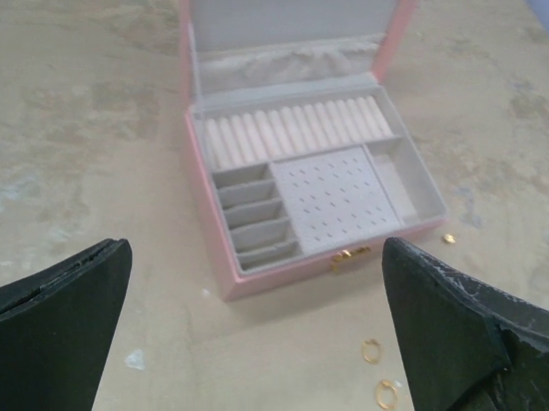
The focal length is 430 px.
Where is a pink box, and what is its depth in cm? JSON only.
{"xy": [312, 186], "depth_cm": 41.6}
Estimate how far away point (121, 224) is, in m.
0.427
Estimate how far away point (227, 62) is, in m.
0.403
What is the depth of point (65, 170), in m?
0.438
